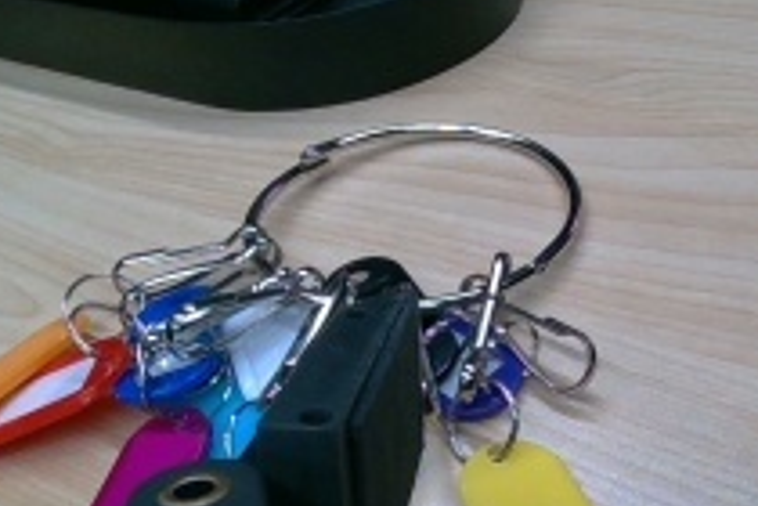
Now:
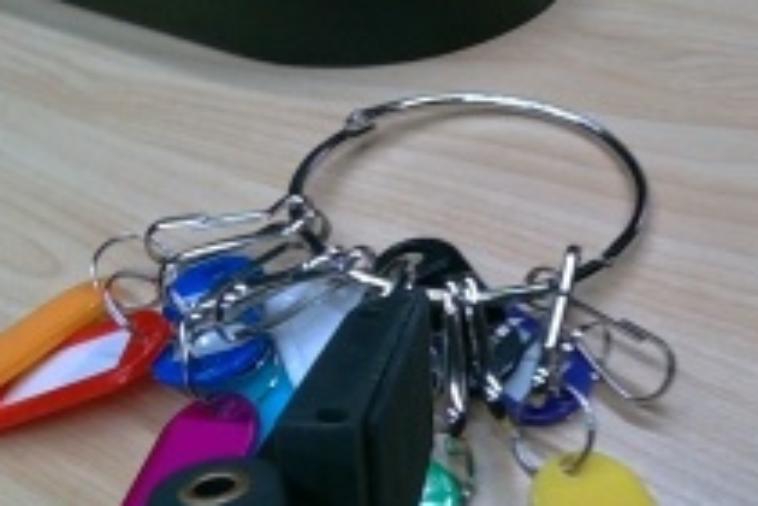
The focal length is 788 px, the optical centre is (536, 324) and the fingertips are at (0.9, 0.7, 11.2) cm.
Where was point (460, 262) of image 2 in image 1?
[402, 276]
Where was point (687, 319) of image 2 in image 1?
[616, 316]
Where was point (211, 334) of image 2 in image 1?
[168, 354]
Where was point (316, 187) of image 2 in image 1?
[270, 218]
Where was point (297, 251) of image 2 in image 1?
[251, 276]
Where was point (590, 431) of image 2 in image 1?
[514, 422]
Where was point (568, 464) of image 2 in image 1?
[496, 453]
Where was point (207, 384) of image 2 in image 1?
[165, 400]
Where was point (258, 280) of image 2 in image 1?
[205, 301]
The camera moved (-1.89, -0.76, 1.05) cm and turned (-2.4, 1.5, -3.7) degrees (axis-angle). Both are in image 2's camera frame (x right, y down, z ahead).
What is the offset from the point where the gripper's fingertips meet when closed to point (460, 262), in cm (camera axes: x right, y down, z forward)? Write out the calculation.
Same point in image 1: (402, 276)
Lens distortion: small
Corrected for the turn = (402, 276) rotated by (2.4, -1.5, 3.7) degrees = (385, 233)
Disparity in x = 385 − 460 = -75 px
Pixels from centre = 385 − 536 = -151 px
Depth = (focal length × move right − pixels from centre × move ahead) / disparity = (788 × (-1.89) − (-151) × 1.05) / (-75) = (-1489.32 − (-158.55)) / (-75) = -1330.77 / (-75) = 17.7 cm
Right of the camera = (x − centre x) × depth / focal length = (460 − 536) × 17.7 / 788 = -1.7 cm
Down from the camera = (y − centre y) × depth / focal length = (262 − 324) × 17.7 / 788 = -1.4 cm
From the fingertips = (right, down, depth) − fingertips = (-1.7, -1.4, 17.7) − (0.9, 0.7, 11.2) = (-2.6, -2.1, 6.5) cm
Would the fingertips close on that exact spot? no
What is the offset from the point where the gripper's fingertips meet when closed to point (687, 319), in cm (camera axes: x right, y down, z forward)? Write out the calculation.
Same point in image 1: (616, 316)
Lens distortion: small
Corrected for the turn = (616, 316) rotated by (2.4, -1.5, 3.7) degrees = (597, 288)
Disparity in x = 597 − 687 = -90 px
Pixels from centre = 597 − 536 = 61 px
Depth = (focal length × move right − pixels from centre × move ahead) / disparity = (788 × (-1.89) − 61 × 1.05) / (-90) = (-1489.32 − 64.05) / (-90) = -1553.37 / (-90) = 17.3 cm
Right of the camera = (x − centre x) × depth / focal length = (687 − 536) × 17.3 / 788 = 3.3 cm
Down from the camera = (y − centre y) × depth / focal length = (319 − 324) × 17.3 / 788 = -0.1 cm
From the fingertips = (right, down, depth) − fingertips = (3.3, -0.1, 17.3) − (0.9, 0.7, 11.2) = (2.4, -0.8, 6.1) cm
Would the fingertips close on that exact spot? no
